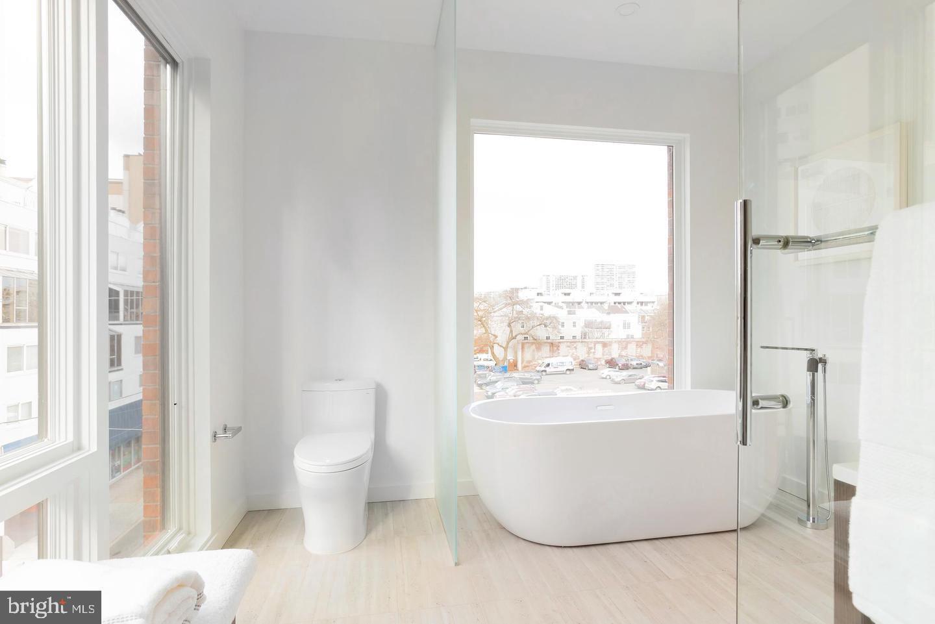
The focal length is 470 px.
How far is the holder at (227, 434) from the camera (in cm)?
219.4
